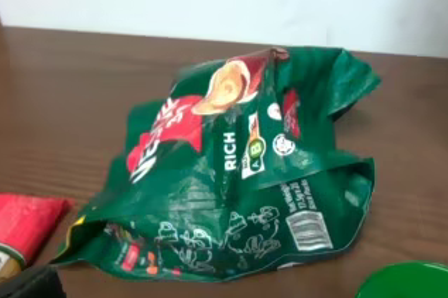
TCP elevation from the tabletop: 16.7 centimeters.
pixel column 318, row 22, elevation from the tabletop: 3.7 centimeters.
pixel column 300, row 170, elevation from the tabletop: 8.2 centimeters.
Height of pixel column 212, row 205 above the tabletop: 6.1 centimeters.
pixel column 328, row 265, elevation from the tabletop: 0.0 centimeters.
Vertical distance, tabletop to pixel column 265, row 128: 9.4 centimeters.
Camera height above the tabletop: 24.8 centimeters.
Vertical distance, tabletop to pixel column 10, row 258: 2.1 centimeters.
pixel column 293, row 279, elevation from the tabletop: 0.0 centimeters.
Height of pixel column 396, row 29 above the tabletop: 3.5 centimeters.
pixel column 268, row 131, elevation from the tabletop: 9.3 centimeters.
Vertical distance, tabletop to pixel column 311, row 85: 8.0 centimeters.
